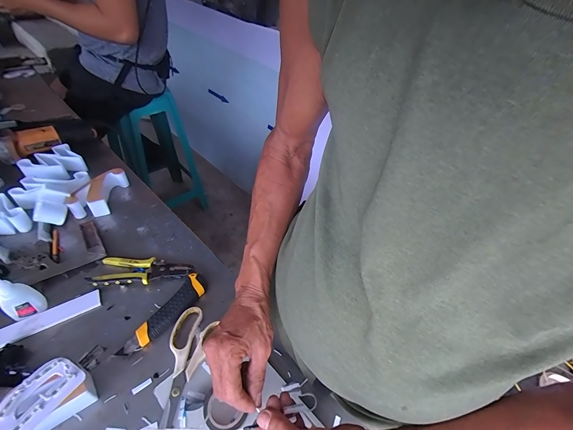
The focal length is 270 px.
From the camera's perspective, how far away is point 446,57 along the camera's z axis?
0.148 meters

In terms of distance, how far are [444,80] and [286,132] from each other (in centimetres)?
23.7

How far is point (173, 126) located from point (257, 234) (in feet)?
4.040

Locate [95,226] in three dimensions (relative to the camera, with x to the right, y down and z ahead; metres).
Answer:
(-0.394, 0.024, 0.562)

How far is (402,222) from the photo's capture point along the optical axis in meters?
0.201

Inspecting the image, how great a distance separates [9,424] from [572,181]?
1.783 ft

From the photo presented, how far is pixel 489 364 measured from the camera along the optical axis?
0.221 meters

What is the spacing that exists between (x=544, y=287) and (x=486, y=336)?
7.2cm

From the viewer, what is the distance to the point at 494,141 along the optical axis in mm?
146

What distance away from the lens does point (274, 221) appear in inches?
15.43

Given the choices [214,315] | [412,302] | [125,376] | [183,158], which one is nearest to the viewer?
[412,302]

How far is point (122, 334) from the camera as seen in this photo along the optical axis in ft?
1.398

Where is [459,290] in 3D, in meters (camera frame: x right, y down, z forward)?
(0.131, 0.057, 0.206)

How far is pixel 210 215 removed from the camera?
5.358ft

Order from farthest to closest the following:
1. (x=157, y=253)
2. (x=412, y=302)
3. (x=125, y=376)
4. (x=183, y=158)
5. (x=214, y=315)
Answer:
(x=183, y=158), (x=157, y=253), (x=214, y=315), (x=125, y=376), (x=412, y=302)

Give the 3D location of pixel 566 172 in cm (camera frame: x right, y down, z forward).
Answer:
(13.6, -2.1, 13.2)

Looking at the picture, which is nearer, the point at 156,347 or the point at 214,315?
the point at 156,347

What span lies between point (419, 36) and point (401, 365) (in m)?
0.246

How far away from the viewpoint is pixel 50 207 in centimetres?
52.7

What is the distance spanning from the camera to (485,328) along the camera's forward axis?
0.709 feet

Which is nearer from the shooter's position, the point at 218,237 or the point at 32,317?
the point at 32,317

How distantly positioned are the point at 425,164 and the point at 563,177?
0.064 m

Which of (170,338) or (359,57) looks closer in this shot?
(359,57)
